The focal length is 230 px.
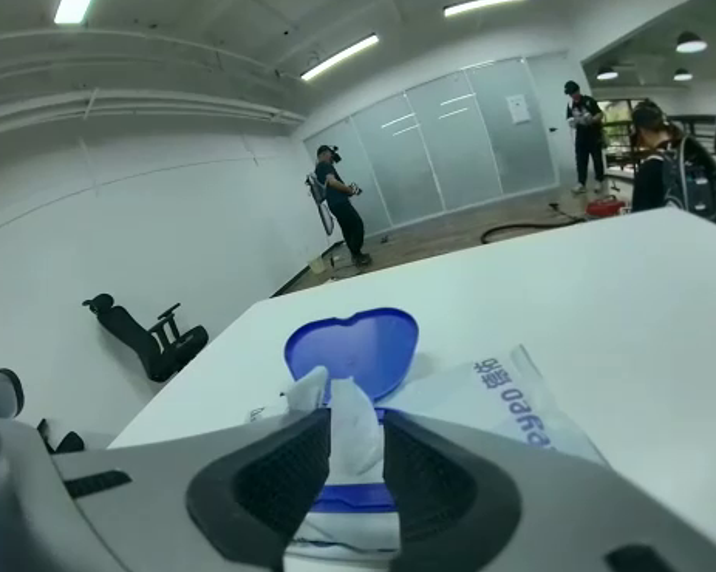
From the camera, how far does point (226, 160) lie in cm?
280.8

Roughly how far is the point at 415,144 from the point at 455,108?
2.983ft

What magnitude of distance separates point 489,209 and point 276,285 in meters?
3.434

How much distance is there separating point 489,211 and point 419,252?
62.13 inches

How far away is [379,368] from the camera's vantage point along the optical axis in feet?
0.487

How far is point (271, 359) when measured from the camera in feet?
0.915

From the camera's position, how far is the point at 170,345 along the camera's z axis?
1.311 m

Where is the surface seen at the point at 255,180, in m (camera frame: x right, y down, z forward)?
(-1.539, -1.631, 3.244)

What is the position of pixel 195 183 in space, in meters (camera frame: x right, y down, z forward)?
(-1.948, -1.273, 2.375)

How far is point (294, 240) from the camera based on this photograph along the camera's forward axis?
376.6 centimetres

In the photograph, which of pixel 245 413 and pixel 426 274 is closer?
pixel 245 413

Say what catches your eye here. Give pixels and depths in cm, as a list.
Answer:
- blue lid (353, 348): 16.6 cm

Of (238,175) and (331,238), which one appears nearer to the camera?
(238,175)

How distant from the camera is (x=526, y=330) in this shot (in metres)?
0.168

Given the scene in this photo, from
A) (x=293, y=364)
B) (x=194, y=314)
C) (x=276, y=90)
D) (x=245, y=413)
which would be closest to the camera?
(x=293, y=364)

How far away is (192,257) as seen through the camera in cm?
223.8

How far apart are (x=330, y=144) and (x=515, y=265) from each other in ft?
15.723

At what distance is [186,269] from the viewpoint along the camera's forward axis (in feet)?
7.066
